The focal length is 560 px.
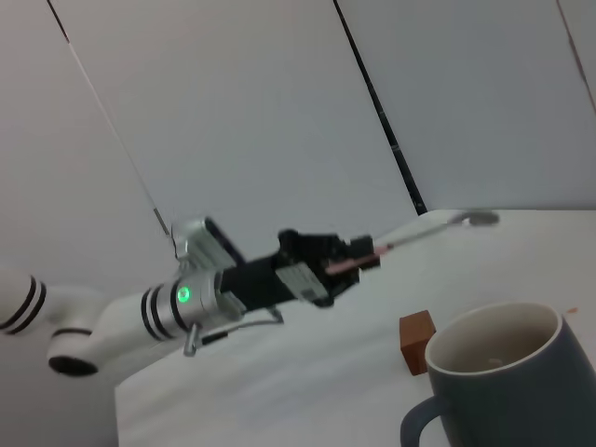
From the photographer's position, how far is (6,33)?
0.753 m

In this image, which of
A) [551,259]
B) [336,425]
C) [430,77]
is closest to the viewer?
[336,425]

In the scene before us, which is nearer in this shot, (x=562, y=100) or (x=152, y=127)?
(x=562, y=100)

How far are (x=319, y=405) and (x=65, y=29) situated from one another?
60.8 centimetres

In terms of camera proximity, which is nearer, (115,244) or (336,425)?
(336,425)

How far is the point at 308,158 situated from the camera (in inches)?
35.90

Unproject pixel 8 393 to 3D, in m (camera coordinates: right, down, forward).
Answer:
(-0.407, 0.232, 0.783)

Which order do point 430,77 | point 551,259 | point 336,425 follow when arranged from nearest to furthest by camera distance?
point 336,425, point 551,259, point 430,77

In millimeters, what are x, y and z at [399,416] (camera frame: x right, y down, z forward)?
(74, 149, 441)

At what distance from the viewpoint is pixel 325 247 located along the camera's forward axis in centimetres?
50.0

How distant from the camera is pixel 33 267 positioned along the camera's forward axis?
2.576 feet

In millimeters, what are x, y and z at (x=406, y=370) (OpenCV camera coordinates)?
(91, 130, 505)

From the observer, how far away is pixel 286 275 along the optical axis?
510mm

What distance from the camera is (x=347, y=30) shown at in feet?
3.046

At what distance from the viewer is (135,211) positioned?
2.710 feet

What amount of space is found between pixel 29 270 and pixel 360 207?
512 millimetres

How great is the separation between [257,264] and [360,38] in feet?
1.732

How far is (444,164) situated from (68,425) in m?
0.681

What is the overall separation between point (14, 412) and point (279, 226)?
0.458 m

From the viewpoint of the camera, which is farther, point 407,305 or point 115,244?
point 115,244

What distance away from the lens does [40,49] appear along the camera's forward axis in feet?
2.517

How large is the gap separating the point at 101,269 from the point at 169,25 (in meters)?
0.365

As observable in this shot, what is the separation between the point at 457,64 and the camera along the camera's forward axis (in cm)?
76.2
